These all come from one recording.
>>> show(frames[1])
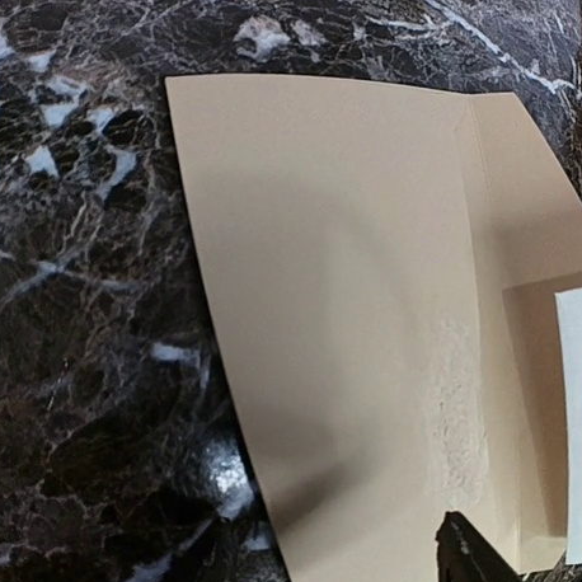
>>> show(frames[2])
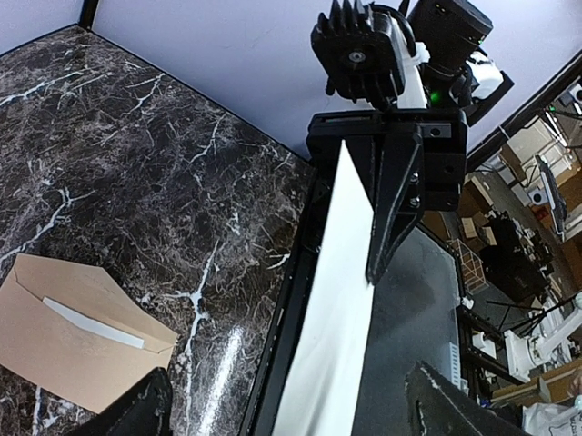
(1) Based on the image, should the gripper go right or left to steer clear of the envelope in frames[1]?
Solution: left
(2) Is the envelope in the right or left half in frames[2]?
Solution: left
